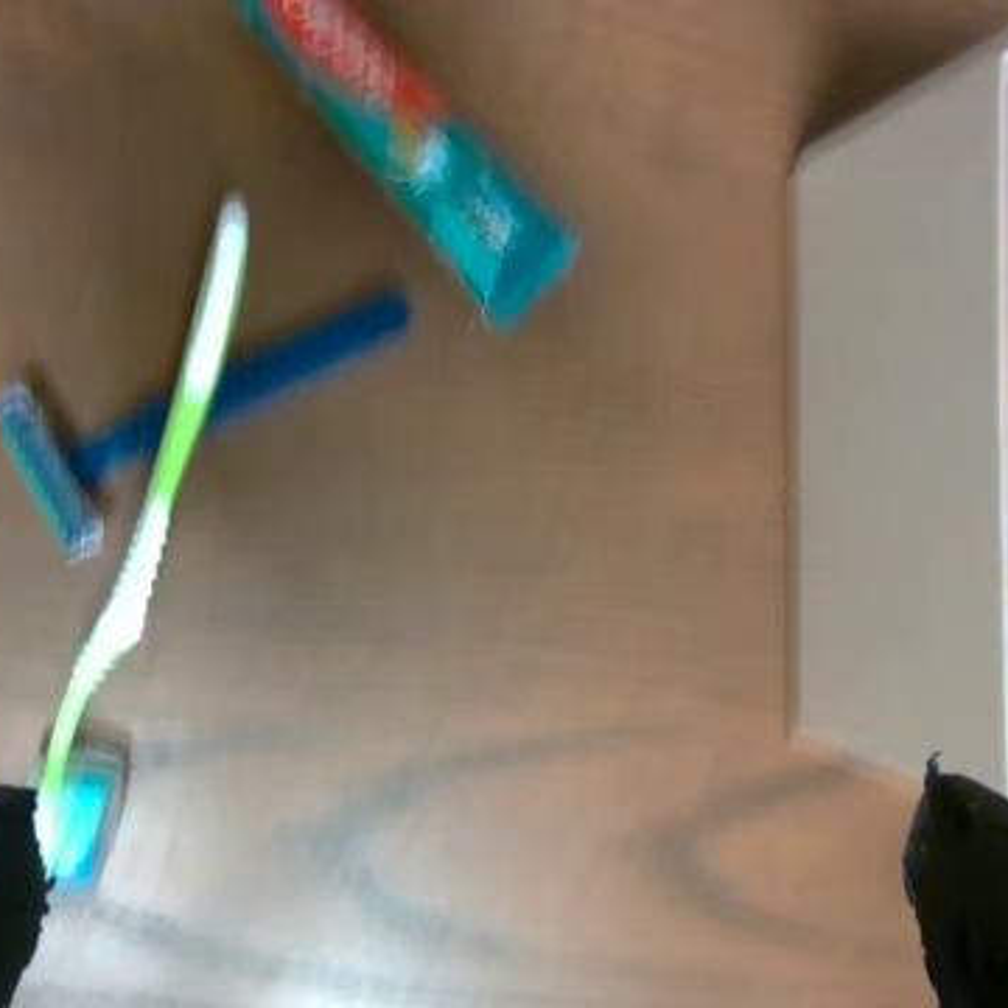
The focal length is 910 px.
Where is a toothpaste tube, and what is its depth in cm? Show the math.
Position in the image: (502, 242)
Edge pixels: (370, 166), (441, 98)
Size in pixels = sqrt((441 - 370)^2 + (166 - 98)^2) = 98 px
True size: about 2.8 cm
Depth = focal length * true size / size in pixels = 910 * 2.8 / 98 = 26.0 cm
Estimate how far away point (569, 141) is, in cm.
28.2
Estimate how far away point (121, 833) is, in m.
0.253
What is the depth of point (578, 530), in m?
0.283
